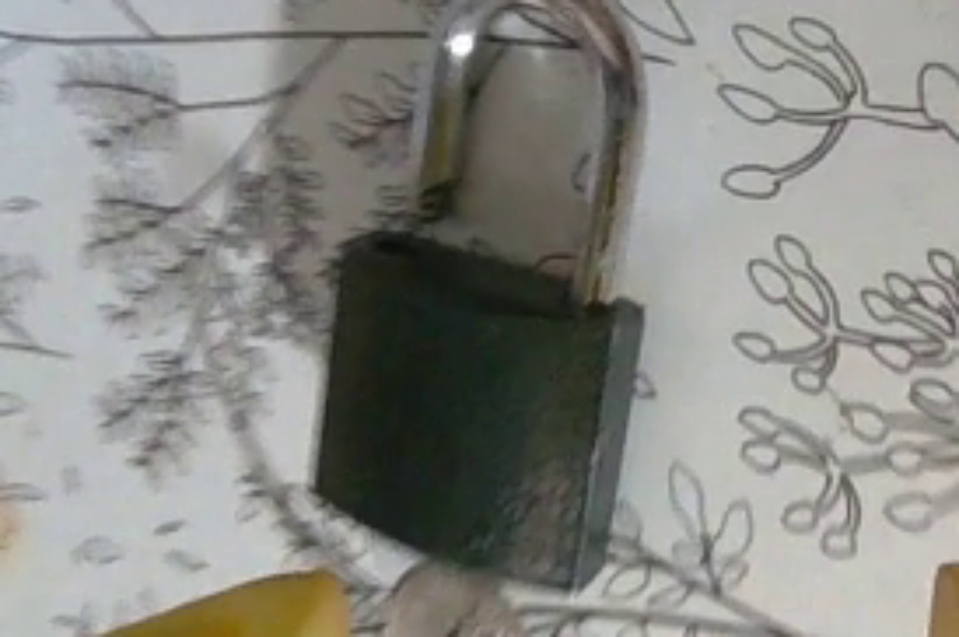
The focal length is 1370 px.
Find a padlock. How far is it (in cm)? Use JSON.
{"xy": [481, 372], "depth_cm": 12.8}
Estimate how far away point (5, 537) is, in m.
0.181
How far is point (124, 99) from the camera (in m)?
0.162
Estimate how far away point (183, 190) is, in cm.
16.0
